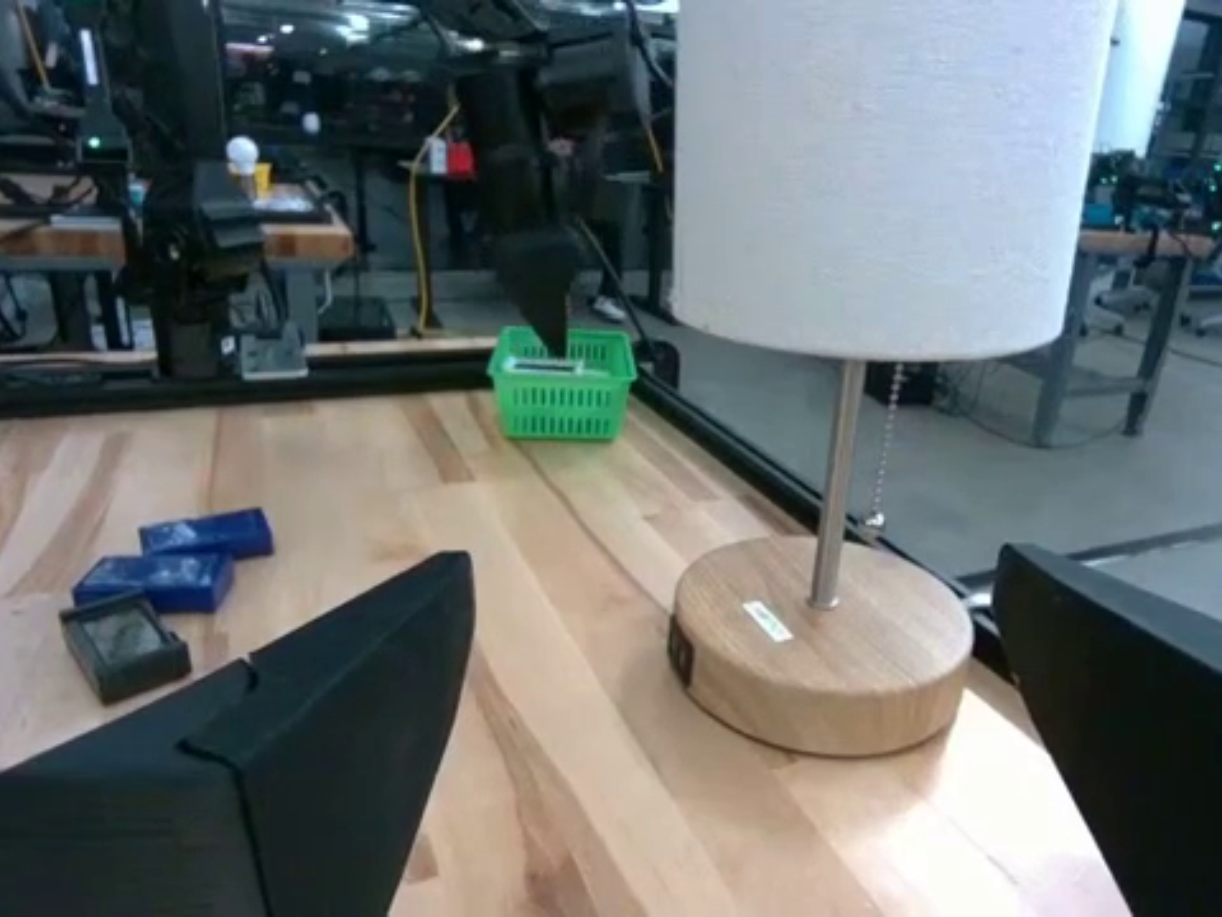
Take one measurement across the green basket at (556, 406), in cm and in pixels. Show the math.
Physical size: about 10.3 cm
Opposite edges: (491, 381), (626, 387)
Size in pixels = sqrt((626 - 491)^2 + (387 - 381)^2) = 135 px
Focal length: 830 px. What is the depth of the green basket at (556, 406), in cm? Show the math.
Depth = focal length * physical size / size in pixels = 830 * 10.3 / 135 = 63.3 cm
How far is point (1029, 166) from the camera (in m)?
0.26
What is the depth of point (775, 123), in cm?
26.2
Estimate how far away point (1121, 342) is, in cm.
419.1
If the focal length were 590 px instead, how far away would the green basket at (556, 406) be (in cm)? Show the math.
Depth = focal length * physical size / size in pixels = 590 * 10.3 / 135 = 45.0 cm
